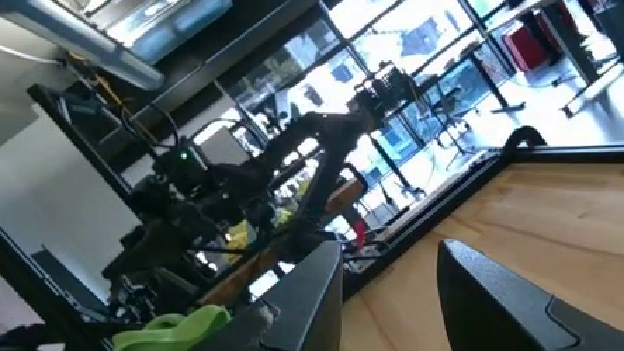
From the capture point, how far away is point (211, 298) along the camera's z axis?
6.140 ft

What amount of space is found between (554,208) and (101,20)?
12.721 feet

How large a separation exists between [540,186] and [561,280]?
0.236 meters

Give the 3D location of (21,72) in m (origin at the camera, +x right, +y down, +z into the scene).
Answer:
(-2.314, -0.826, 3.914)

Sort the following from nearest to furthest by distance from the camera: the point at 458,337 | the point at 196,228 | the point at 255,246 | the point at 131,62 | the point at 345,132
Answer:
1. the point at 458,337
2. the point at 196,228
3. the point at 345,132
4. the point at 255,246
5. the point at 131,62

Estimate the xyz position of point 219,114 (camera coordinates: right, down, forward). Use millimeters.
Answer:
(-897, -604, 4664)

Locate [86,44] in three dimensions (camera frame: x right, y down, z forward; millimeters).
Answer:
(-1601, -938, 3454)

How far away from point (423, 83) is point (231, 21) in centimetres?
194.4

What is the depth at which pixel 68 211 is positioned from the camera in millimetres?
4064

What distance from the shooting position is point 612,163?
52.8 centimetres

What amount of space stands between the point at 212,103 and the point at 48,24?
1.761m

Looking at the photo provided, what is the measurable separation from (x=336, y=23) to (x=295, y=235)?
4.050 m

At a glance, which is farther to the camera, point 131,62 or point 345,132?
point 131,62

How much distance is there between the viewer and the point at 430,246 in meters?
0.713

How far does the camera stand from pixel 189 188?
704mm

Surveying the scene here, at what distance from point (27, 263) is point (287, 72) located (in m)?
4.024

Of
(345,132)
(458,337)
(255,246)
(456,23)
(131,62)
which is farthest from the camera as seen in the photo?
(456,23)

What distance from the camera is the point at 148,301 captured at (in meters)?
2.048

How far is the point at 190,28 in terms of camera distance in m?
4.242

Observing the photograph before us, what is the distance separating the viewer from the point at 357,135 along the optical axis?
88.6 centimetres

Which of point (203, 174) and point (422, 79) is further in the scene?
point (422, 79)

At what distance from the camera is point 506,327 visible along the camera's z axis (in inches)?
2.70

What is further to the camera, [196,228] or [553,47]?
[553,47]
